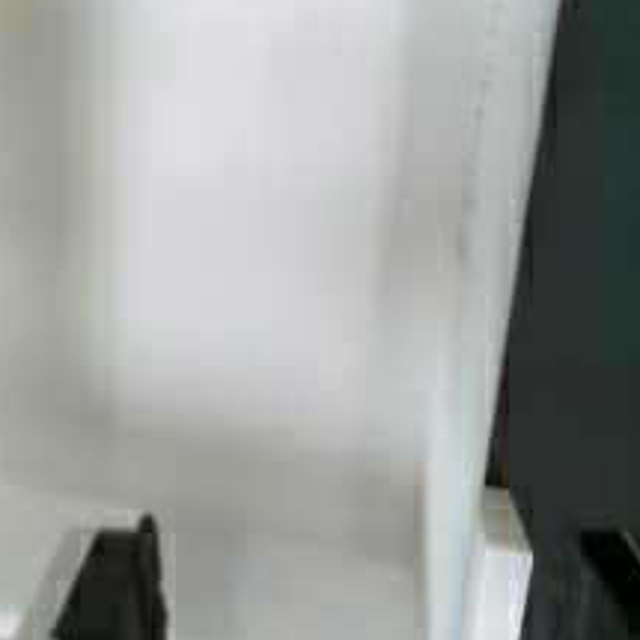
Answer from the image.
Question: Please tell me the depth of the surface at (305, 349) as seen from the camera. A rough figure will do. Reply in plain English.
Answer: It's roughly 0.21 m from the lens.

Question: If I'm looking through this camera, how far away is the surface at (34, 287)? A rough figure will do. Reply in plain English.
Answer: Depth: 0.21 m.

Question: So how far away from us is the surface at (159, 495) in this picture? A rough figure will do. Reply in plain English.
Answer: About 0.22 m.

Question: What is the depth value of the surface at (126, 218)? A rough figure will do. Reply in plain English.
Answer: Maybe 0.20 m.

